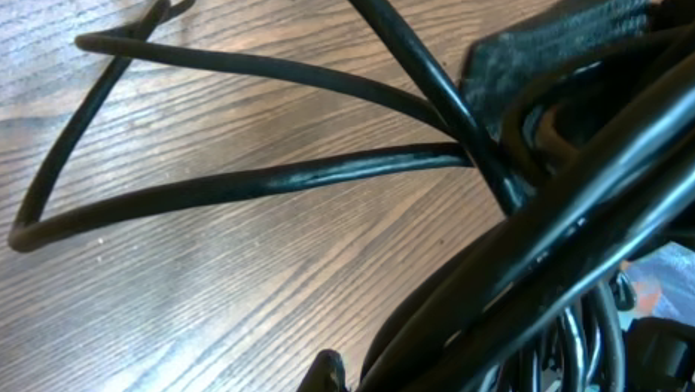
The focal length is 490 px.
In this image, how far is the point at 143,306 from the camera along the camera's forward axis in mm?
304

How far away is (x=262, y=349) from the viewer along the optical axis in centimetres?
35.2

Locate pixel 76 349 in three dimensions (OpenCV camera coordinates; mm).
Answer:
(-158, 89, 285)

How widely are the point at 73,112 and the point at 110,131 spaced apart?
21 millimetres

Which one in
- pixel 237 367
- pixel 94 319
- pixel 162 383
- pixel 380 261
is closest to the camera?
pixel 94 319

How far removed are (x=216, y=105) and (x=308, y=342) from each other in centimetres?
18.8

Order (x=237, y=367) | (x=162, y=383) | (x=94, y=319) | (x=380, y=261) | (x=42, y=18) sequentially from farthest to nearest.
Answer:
1. (x=380, y=261)
2. (x=237, y=367)
3. (x=162, y=383)
4. (x=94, y=319)
5. (x=42, y=18)

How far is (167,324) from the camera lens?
31.3cm

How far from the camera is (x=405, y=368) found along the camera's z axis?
71 mm

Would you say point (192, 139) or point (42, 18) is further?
point (192, 139)

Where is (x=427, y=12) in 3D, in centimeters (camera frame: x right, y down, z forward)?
(6.8, -15.5, 41.0)

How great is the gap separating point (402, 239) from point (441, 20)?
0.633 ft

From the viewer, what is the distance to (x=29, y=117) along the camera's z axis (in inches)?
10.37

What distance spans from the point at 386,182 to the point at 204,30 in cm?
17.8

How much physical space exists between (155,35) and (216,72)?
4.1 centimetres

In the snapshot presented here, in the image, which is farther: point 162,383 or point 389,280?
point 389,280

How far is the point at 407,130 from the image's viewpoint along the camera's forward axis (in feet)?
1.341

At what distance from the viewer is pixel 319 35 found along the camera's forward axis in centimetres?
35.5

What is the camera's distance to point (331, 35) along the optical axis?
14.20 inches

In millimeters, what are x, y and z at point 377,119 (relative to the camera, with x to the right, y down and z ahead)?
(24, -61, 391)

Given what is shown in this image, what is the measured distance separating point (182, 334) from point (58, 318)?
0.237ft

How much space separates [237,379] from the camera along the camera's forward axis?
343mm
